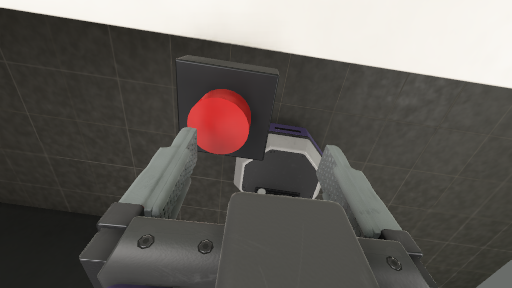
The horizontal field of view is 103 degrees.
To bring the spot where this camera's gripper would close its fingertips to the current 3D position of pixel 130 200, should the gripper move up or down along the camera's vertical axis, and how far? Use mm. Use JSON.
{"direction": "down", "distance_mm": 17}

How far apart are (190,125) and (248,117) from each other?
0.049 metres

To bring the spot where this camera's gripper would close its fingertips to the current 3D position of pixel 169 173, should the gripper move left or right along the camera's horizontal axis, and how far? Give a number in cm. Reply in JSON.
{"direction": "left", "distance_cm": 4.7}

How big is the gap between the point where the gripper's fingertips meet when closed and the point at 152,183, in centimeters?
8.2

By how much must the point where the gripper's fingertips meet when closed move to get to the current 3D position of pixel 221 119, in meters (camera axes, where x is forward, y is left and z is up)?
(0.011, 0.031, 0.026)

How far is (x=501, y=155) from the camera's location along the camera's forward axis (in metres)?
1.230

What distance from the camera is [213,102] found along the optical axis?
0.162 m

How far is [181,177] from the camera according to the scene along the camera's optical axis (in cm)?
12.3

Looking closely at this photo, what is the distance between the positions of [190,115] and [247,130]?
0.048m

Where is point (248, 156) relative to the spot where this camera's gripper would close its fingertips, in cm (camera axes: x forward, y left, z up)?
(5.9, 1.1, -0.7)

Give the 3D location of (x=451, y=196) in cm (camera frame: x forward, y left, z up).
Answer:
(139.8, -132.3, -35.5)

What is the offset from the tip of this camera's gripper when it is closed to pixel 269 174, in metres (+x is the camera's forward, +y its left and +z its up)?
(0.918, -0.067, -0.153)

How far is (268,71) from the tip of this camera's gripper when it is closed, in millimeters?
75

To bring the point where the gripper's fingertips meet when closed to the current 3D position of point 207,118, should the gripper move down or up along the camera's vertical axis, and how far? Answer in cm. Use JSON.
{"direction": "up", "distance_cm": 2.7}

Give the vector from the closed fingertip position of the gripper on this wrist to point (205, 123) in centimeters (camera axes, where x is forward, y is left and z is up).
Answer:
(1.3, 4.5, 2.3)

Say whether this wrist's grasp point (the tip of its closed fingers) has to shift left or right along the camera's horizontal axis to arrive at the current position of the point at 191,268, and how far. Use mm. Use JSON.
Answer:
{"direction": "left", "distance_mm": 21}

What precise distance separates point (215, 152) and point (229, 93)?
0.053m

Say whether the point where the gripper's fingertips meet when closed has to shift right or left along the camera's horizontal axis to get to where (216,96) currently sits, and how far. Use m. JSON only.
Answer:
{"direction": "left", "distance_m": 0.034}

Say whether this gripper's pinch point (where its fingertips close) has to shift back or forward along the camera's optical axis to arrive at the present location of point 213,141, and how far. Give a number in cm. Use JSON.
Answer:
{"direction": "forward", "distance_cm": 2.1}

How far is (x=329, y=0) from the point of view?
0.573ft
